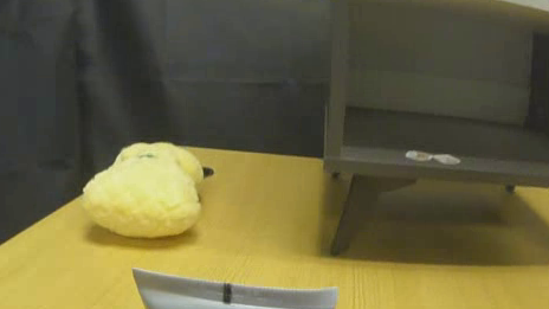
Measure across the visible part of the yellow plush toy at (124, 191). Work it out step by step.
True size ≈ 13.7 cm
Edge pixels: (83, 191), (199, 191)
Apparent size = 199 - 83 = 116 px
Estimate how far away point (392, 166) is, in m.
0.336
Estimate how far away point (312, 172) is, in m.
0.700
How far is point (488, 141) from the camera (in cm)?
40.8
